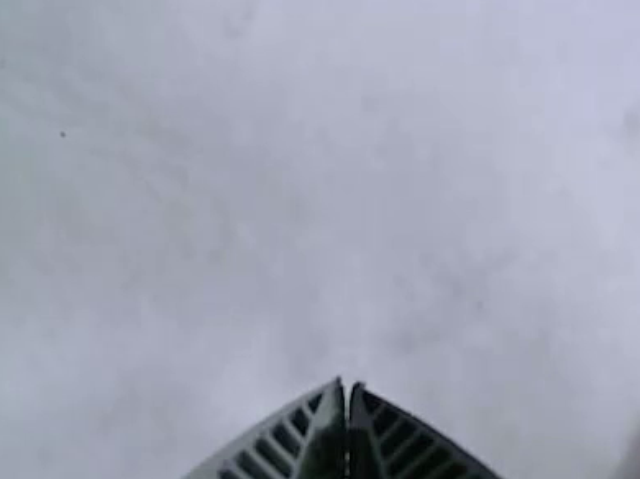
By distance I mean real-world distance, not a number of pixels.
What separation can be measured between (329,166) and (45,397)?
73 millimetres

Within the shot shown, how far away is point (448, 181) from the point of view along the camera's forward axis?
0.510 feet

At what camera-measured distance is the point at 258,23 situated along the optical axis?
15.7 centimetres

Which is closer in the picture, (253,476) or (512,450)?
(253,476)

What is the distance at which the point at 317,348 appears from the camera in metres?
0.15

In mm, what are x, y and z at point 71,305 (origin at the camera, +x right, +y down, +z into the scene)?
(-49, 13, 152)

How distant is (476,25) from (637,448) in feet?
0.32

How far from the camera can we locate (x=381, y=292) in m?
0.15

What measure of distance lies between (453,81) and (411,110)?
1.1 centimetres

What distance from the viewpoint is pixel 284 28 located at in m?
0.16

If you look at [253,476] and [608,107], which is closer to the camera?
[253,476]

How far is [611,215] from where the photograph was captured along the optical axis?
0.16 meters

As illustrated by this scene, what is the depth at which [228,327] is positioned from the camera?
153 mm

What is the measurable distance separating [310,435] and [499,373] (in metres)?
0.06

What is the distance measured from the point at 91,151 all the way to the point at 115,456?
0.06 metres

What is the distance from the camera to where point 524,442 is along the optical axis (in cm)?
15.2

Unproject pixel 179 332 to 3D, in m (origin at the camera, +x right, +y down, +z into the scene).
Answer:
(-0.028, 0.019, 0.152)

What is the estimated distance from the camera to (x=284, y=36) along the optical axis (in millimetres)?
157

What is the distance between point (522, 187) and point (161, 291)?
78 mm

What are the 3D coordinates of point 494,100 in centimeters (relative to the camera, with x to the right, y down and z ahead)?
(3.7, -3.0, 15.7)

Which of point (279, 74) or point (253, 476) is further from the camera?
point (279, 74)
